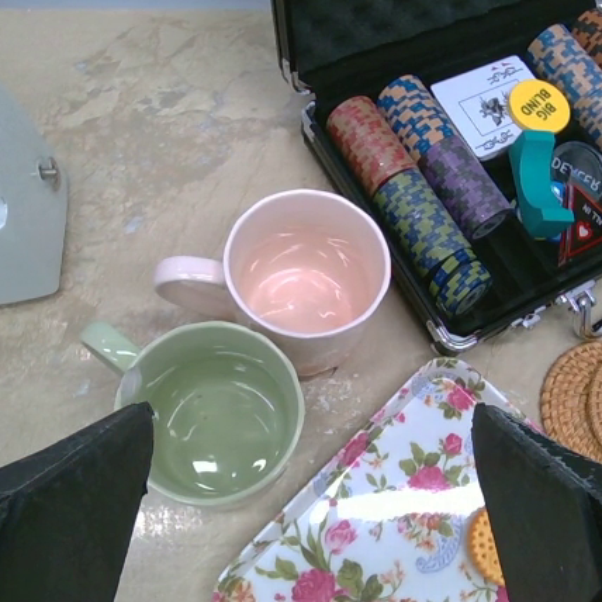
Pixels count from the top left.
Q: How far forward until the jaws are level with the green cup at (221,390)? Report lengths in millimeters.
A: 114
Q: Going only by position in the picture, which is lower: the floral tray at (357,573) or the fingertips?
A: the floral tray at (357,573)
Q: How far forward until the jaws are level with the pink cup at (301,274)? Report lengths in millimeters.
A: 190
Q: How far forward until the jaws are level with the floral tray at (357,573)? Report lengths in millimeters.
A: 23
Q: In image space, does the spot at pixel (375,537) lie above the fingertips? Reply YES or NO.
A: NO
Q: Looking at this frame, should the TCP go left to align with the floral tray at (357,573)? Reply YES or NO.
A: NO
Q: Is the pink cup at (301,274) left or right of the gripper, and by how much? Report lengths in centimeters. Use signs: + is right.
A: -1.7
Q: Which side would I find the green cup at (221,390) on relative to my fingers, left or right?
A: left
